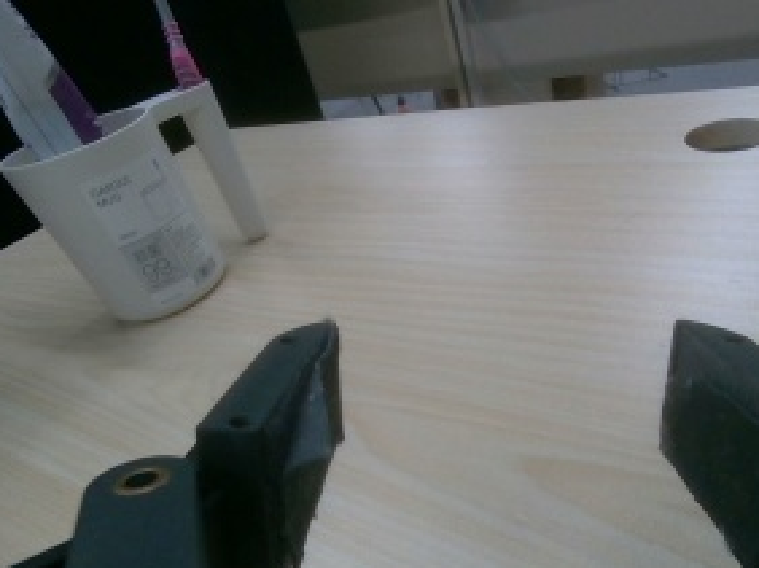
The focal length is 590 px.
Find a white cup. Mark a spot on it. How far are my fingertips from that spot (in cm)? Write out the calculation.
Where the fingertips would meet: pixel (497, 357), depth ≈ 11.2 cm
White cup: pixel (106, 195), depth ≈ 28.1 cm
Ahead = object depth − fingertip depth = 28.1 − 11.2 = 16.9 cm
Right of the fingertips ≈ -17.5 cm
Down from the fingertips ≈ -6.8 cm
Total distance = √(ahead² + right² + down²) = √(16.9² + (-17.5)² + (-6.8)²) = 25.3 cm
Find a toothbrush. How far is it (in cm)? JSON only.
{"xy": [189, 76], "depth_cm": 32.7}
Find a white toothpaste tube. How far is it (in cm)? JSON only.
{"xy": [49, 114], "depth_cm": 28.8}
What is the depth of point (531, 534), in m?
0.164
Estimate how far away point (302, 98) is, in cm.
132.7
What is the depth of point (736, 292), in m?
0.224
